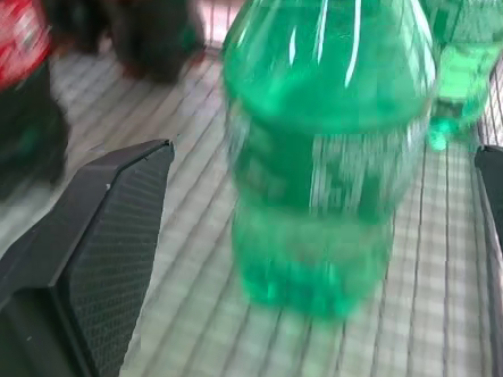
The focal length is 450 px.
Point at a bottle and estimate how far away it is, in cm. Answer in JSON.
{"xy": [329, 63], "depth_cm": 11.1}
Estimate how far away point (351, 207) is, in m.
0.13
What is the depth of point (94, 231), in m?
0.06
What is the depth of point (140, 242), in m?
0.08
